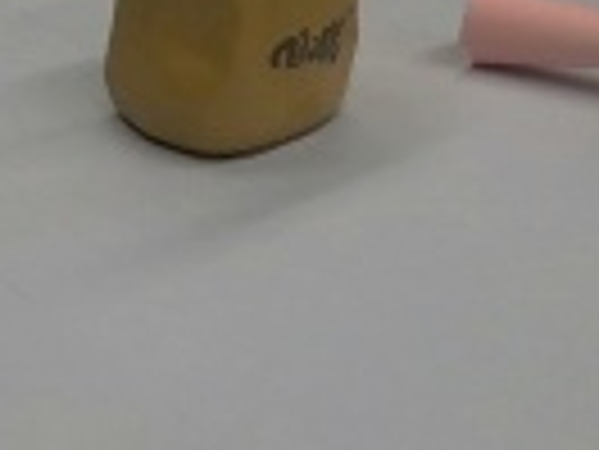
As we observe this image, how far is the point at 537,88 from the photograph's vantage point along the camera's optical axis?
1.290 ft

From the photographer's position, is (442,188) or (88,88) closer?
(442,188)

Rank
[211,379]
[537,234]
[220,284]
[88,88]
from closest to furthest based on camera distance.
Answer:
[211,379] → [220,284] → [537,234] → [88,88]

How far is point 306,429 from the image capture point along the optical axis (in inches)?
8.33

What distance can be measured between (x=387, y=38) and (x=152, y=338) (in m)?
0.232

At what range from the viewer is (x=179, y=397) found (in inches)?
8.48

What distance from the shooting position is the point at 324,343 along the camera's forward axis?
0.240m

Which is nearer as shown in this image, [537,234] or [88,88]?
[537,234]

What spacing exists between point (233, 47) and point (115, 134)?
0.055 meters

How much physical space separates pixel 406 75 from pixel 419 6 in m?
0.083

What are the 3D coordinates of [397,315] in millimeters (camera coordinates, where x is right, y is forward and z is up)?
(24, 252, -23)

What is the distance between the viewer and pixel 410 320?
251 mm

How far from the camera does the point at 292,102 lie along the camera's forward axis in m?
0.319

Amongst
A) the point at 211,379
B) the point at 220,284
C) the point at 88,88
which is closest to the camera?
the point at 211,379

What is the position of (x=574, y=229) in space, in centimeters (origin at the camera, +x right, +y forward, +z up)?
(7.8, 30.0, -0.2)

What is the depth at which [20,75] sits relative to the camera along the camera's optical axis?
0.364 metres

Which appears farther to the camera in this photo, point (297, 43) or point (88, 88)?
point (88, 88)

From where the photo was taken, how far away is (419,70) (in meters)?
0.401

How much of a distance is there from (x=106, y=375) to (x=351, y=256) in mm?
84

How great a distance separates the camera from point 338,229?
287mm

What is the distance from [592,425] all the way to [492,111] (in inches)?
6.71

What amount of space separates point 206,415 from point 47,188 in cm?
11.0

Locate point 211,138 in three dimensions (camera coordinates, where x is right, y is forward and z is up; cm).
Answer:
(-2.8, 31.1, 2.6)
